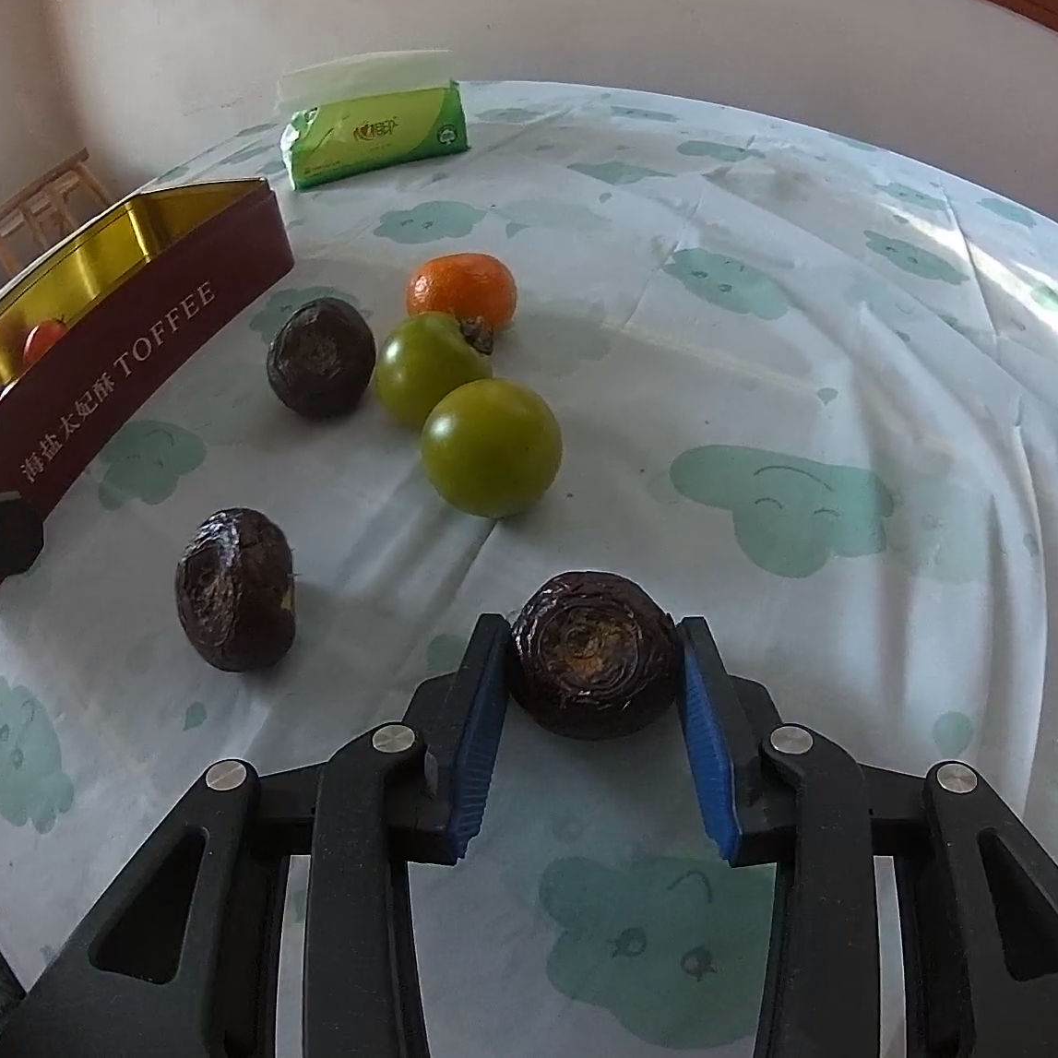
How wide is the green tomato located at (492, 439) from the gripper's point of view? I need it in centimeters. 3.5 centimeters
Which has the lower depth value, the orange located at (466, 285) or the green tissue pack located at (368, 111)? the orange
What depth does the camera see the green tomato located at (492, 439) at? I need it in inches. 5.2 inches
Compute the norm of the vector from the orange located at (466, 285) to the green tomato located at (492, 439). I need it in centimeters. 7.6 centimeters
